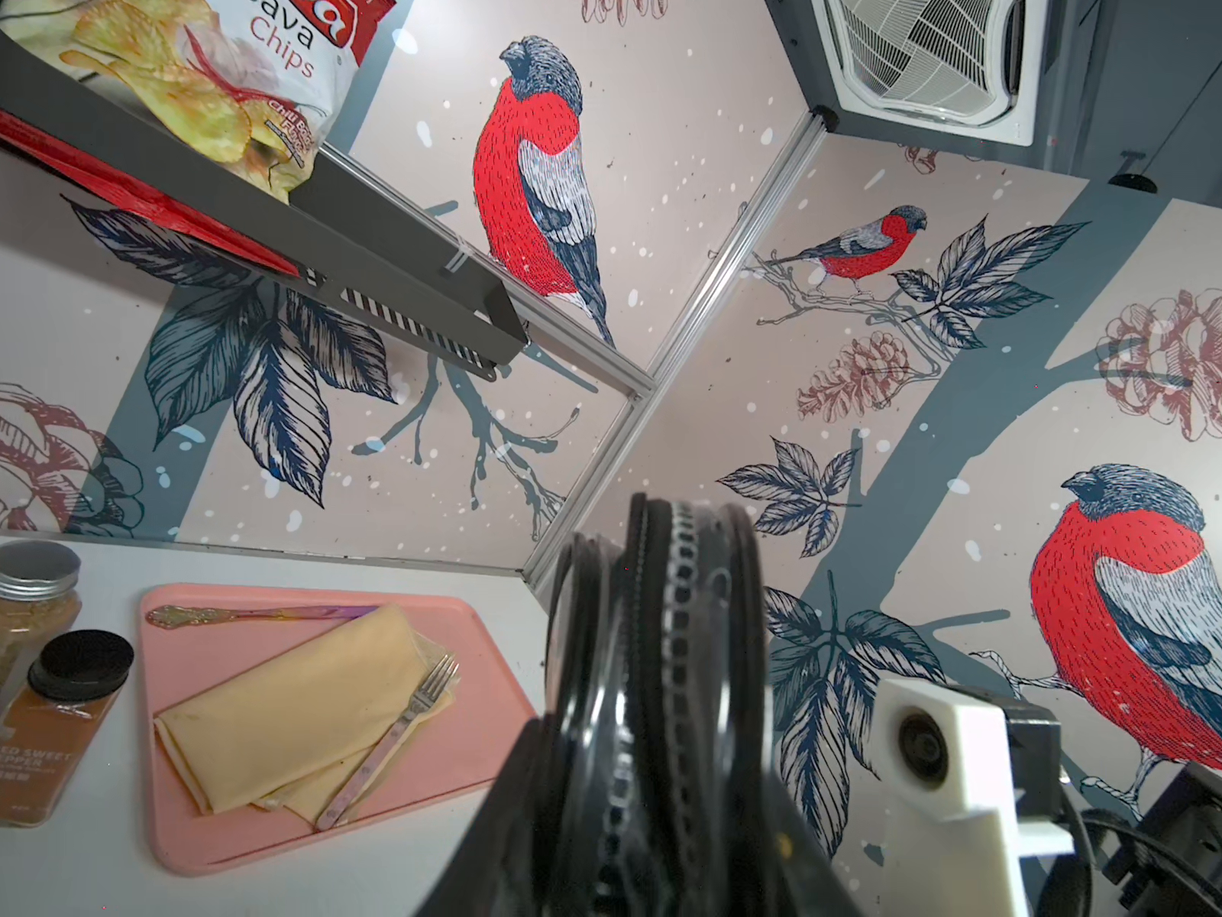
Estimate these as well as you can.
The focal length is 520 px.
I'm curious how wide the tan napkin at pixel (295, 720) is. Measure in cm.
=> approx. 13 centimeters
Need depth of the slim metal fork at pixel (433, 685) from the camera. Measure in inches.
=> approx. 23 inches
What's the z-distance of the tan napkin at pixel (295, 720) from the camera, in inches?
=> approx. 18 inches
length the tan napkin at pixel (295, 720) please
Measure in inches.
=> approx. 9 inches
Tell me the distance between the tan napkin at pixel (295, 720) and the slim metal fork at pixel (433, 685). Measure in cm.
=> approx. 15 centimeters
